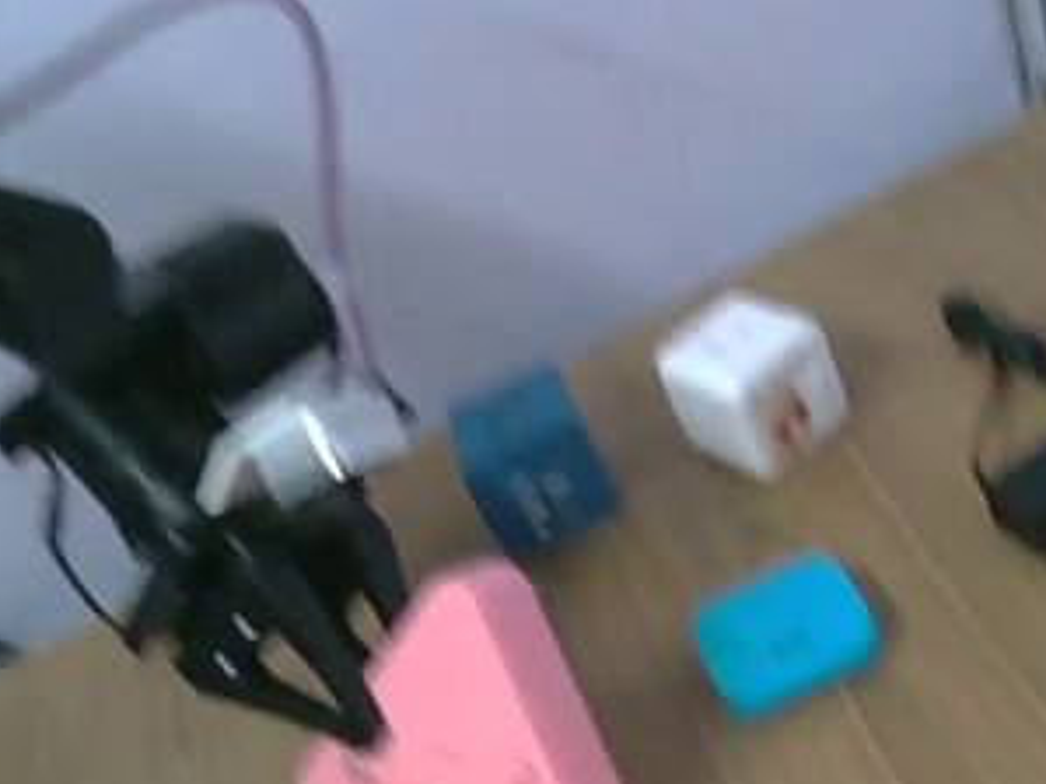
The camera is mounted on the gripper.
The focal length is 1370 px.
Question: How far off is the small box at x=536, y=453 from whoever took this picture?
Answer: 621 mm.

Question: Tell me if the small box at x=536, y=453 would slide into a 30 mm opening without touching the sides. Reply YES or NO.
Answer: NO

